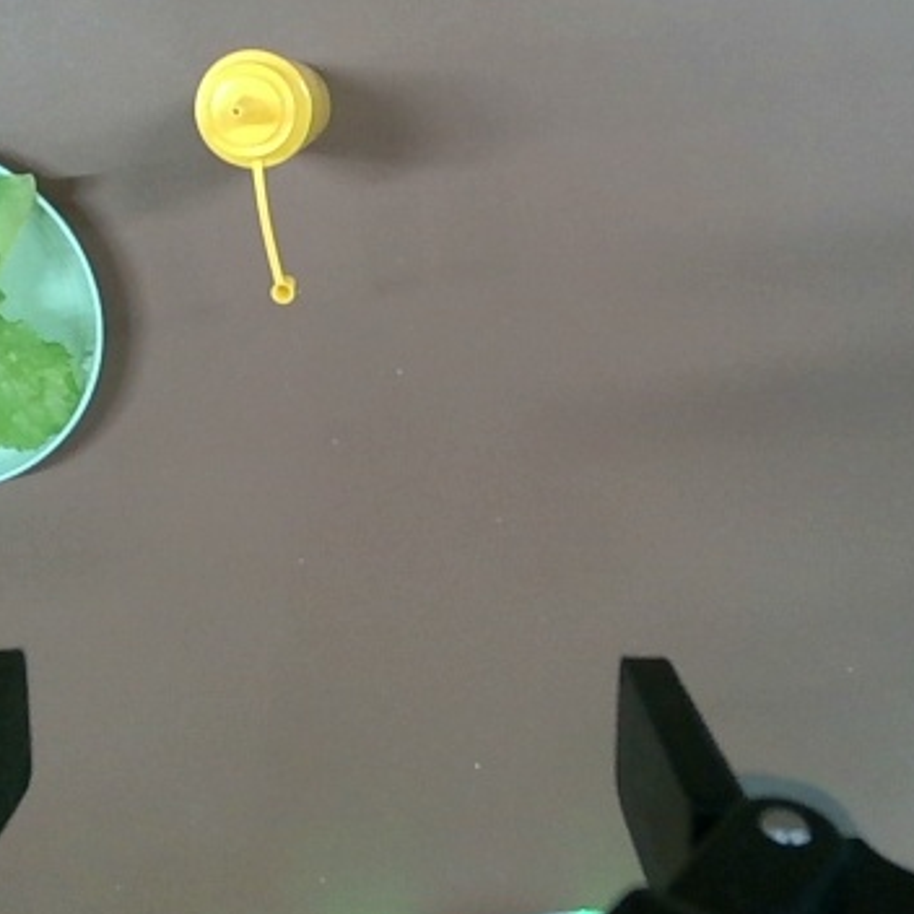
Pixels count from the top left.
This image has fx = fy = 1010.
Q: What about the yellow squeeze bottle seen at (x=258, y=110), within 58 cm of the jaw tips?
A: Yes
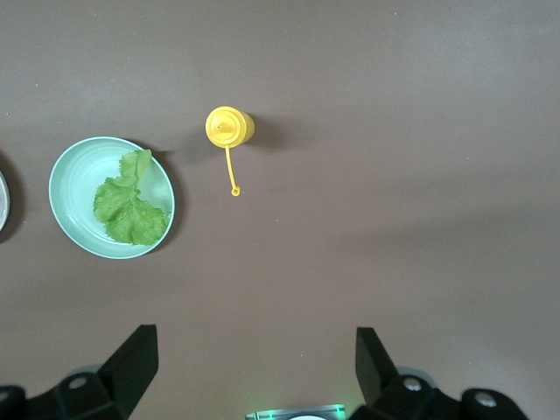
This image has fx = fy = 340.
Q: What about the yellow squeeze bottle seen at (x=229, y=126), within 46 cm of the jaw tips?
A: Yes
